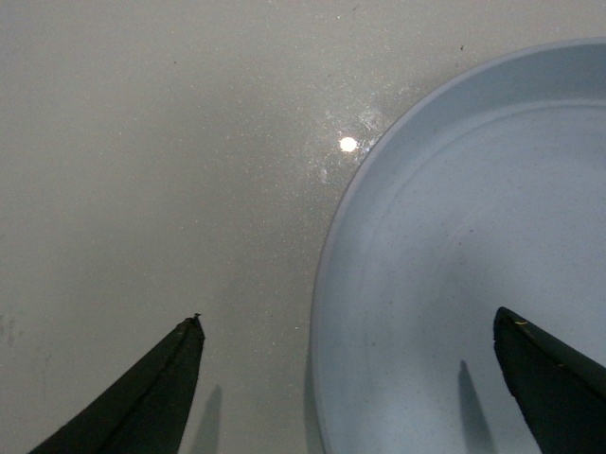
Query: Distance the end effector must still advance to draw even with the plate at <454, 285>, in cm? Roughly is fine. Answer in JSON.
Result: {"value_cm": 3}
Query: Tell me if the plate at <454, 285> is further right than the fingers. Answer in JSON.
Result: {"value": true}
